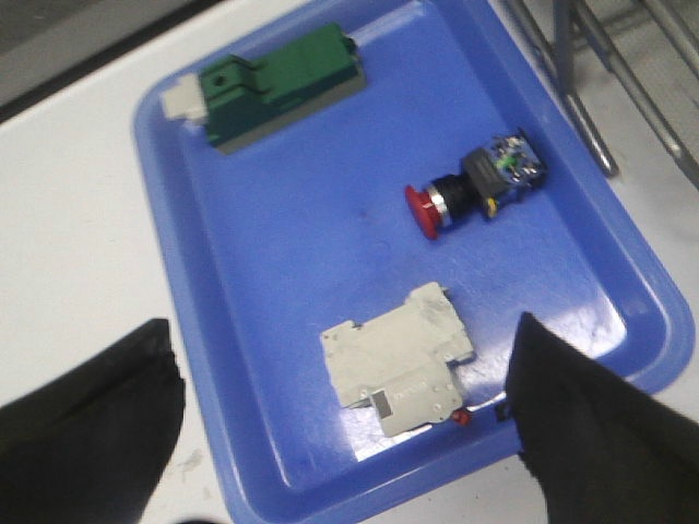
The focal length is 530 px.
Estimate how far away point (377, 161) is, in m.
0.37
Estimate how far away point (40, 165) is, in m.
0.46
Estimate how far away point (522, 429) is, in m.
0.10
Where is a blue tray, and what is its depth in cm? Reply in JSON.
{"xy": [289, 235], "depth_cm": 36.6}
